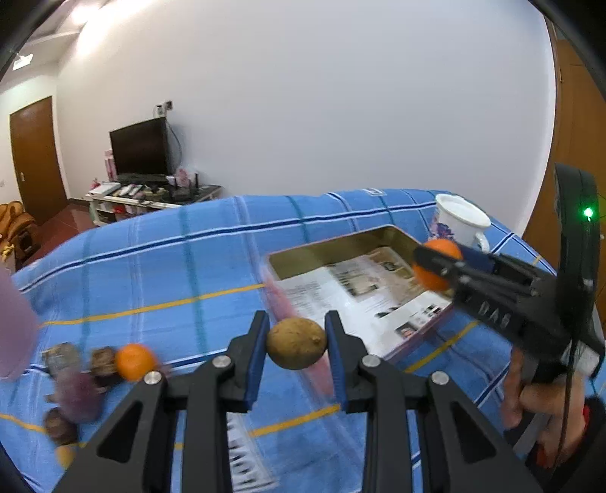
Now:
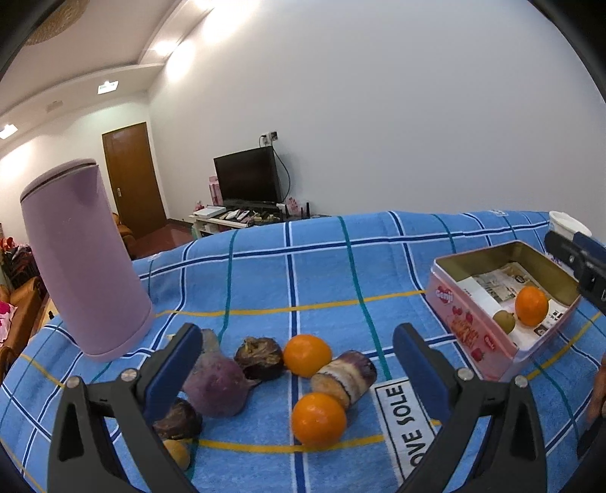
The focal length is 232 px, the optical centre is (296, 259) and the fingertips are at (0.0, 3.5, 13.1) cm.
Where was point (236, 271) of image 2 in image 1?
[93, 276]
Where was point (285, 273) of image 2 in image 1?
[131, 274]
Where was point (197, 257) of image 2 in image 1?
[63, 264]
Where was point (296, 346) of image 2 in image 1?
[126, 355]
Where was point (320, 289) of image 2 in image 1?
[162, 288]
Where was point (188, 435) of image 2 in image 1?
[72, 439]
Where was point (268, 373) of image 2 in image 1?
[111, 381]
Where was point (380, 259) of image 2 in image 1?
[221, 252]
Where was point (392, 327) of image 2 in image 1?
[224, 327]
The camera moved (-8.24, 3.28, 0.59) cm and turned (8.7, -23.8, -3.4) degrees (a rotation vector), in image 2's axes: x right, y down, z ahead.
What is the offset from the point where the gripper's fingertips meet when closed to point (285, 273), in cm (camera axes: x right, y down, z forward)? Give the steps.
In image 1: (131, 274)
Lens distortion: too large to triangulate
Depth: about 28.7 cm
Right of the camera = (x - centre x) * depth / focal length = (285 - 296) * 28.7 / 232 = -1.4 cm
Down from the camera = (y - centre y) * depth / focal length = (273 - 259) * 28.7 / 232 = 1.7 cm
From the fingertips = (right, down, depth) - fingertips = (-1.4, 1.7, 28.7) - (0.0, 3.5, 13.1) = (-1.4, -1.8, 15.6) cm
Would closing now pinch that exact spot? no
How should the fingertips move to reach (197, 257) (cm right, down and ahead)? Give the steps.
In image 1: (63, 264)
Lens distortion: too large to triangulate
Depth: about 31.1 cm
Right of the camera: about -14.1 cm
Down from the camera: about -0.3 cm
From the fingertips = (right, down, depth) - fingertips = (-14.1, -0.3, 31.1) - (0.0, 3.5, 13.1) = (-14.1, -3.8, 18.0) cm
Would closing now pinch that exact spot? no
